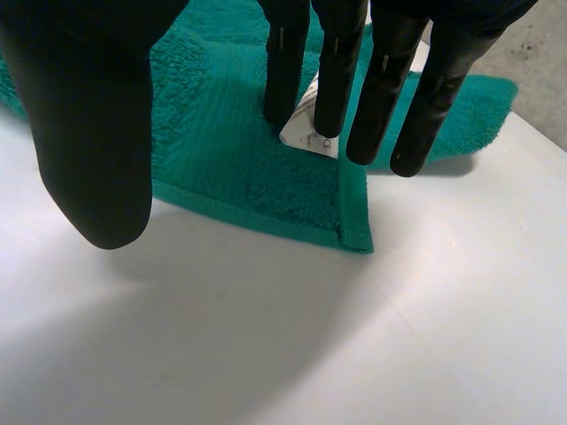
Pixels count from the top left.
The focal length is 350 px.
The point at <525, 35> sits five hundred nineteen millimetres from the camera.
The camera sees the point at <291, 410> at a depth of one hundred eighty-five millimetres.
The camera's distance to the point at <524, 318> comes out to two hundred fifty-eight millimetres.
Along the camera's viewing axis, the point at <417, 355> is two hundred twenty millimetres out.
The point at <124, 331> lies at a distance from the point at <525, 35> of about six hundred fifty millimetres.
